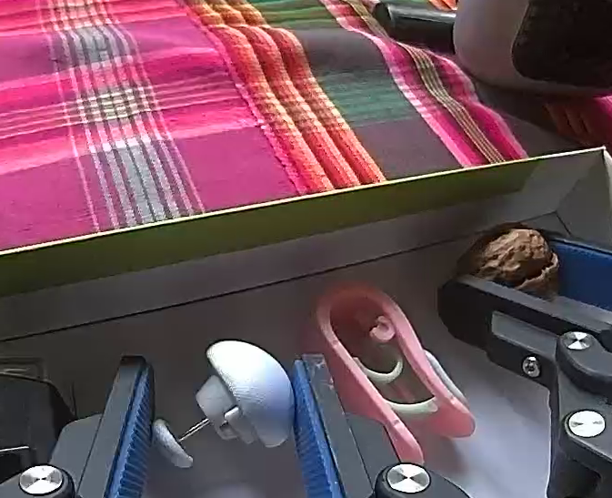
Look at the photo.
estimated depth of pixel column 500, row 198 = 17 cm
pixel column 604, row 469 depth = 8 cm
pixel column 552, row 52 z distance from camera = 22 cm
pixel column 12, row 131 distance from pixel column 376, row 60 = 15 cm
farther item, pixel column 376, row 60 vs pixel column 139, row 75 = pixel column 376, row 60
dist pixel column 139, row 75 to pixel column 500, row 198 = 13 cm
